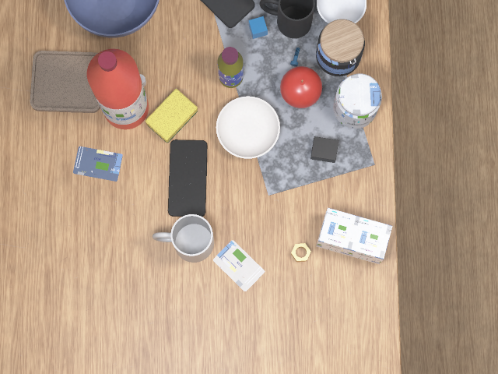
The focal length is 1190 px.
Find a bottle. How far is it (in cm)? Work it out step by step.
Location: (118, 88)
Edge pixels: (96, 99), (140, 78)
Apparent size = √((140 - 96)² + (99 - 78)²) = 49 px
True size ≈ 8.8 cm
Distance from the camera = focal length × true size / apparent size = 1190 × 8.8 / 49 = 213.7 cm
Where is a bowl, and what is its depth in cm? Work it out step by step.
Location: (247, 127)
Edge pixels: (216, 127), (279, 127)
Apparent size = 279 - 216 = 63 px
True size ≈ 11.9 cm
Distance from the camera = focal length × true size / apparent size = 1190 × 11.9 / 63 = 224.8 cm
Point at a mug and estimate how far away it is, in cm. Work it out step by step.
Location: (190, 238)
Edge pixels: (173, 225), (212, 251)
Apparent size = √((212 - 173)² + (251 - 225)²) = 47 px
True size ≈ 8.5 cm
Distance from the camera = focal length × true size / apparent size = 1190 × 8.5 / 47 = 215.2 cm
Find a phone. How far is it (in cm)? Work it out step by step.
Location: (187, 178)
Edge pixels: (186, 214), (188, 140)
Apparent size = √((188 - 186)² + (214 - 140)²) = 74 px
True size ≈ 14.1 cm
Distance from the camera = focal length × true size / apparent size = 1190 × 14.1 / 74 = 226.7 cm
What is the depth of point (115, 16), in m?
2.295
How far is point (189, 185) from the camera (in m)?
2.230
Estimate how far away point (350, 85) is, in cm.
216.4
